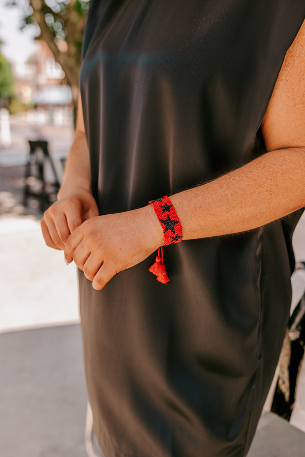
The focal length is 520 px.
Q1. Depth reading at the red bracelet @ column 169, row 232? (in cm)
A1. About 71.6 centimetres.

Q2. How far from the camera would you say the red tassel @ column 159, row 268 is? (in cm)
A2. About 79.0 centimetres.

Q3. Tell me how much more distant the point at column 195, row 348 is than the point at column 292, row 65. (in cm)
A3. About 12.2 centimetres.

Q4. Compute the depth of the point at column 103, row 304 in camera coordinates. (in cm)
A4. About 87.2 centimetres.

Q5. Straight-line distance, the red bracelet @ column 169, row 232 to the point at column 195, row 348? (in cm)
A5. About 21.4 centimetres.

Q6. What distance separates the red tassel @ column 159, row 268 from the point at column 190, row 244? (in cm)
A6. About 6.1 centimetres.

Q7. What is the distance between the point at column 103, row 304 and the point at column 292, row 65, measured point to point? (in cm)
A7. About 47.5 centimetres.

